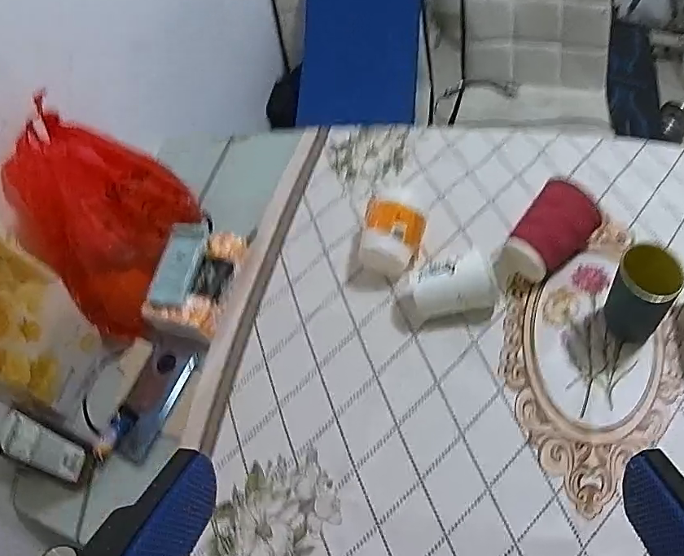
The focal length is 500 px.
How far into the scene is the dark red cup located at column 546, row 238, counting from the camera? Use centimeters. Round it. Leave out the unit. Answer: 51
If you stretched a string from the red bag located at column 96, row 210 straight to the orange-and-white cup located at column 389, row 238, how long would it be? Use centimeters. Round it. Leave out the unit. Answer: 37
Which is nearest the camera out of the orange-and-white cup located at column 389, row 238 and the patterned table located at column 414, row 487? Answer: patterned table
I want to know how far the red bag located at column 96, row 210 is from the camera. Use centimeters. Round it. Leave out the unit. Answer: 57
Please tell me the depth of pixel column 389, row 469 as seen from the camera. Use centimeters. Round it. Leave out the unit. Answer: 47
